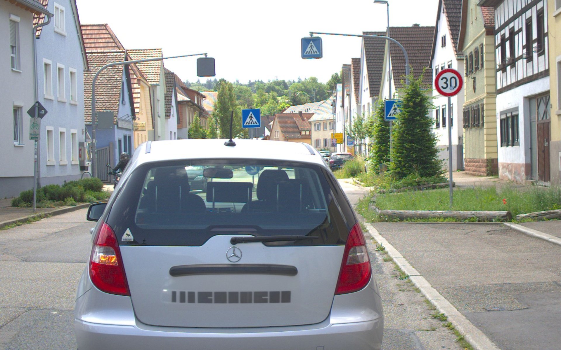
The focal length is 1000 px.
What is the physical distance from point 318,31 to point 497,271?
28.0m

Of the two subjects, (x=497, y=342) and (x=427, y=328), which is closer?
(x=497, y=342)

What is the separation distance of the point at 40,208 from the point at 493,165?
23.5 meters

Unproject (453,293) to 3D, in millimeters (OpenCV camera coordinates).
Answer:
(1876, 1296, 10720)

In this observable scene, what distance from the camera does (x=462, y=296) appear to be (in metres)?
10.4

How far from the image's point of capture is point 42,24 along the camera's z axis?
35.4 meters

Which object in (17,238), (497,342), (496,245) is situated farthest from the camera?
(17,238)

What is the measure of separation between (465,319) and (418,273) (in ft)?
10.8

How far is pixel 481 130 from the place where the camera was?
48.2 meters

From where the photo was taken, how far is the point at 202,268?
17.5ft

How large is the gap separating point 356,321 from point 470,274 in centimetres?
698

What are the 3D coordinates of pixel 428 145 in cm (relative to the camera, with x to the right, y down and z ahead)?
(537, -93, 3586)

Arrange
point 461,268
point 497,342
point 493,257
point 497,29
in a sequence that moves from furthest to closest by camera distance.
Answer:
point 497,29 → point 493,257 → point 461,268 → point 497,342

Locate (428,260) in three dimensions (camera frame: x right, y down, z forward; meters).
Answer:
(2.06, 1.23, 13.81)

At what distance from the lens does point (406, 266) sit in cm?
1336

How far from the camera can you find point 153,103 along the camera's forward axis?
6419 cm

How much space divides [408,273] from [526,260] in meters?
1.71

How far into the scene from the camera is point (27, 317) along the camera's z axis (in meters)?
9.19

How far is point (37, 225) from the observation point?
71.4 feet

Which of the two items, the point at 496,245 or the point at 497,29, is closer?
the point at 496,245

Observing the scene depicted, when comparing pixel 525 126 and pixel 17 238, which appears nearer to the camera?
pixel 17 238

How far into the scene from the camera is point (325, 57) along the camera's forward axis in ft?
129

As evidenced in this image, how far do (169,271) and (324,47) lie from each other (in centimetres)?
3468
